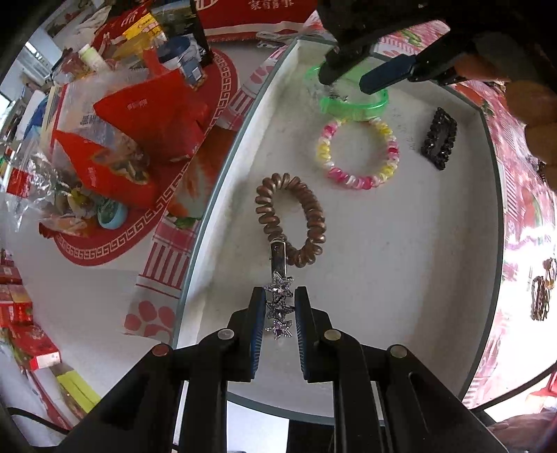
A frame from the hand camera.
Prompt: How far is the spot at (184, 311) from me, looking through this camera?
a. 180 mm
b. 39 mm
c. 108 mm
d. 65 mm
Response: c

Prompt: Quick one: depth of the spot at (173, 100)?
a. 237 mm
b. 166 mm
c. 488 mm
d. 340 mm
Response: a

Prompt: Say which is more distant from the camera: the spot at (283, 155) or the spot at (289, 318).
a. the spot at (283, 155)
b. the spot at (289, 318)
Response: a

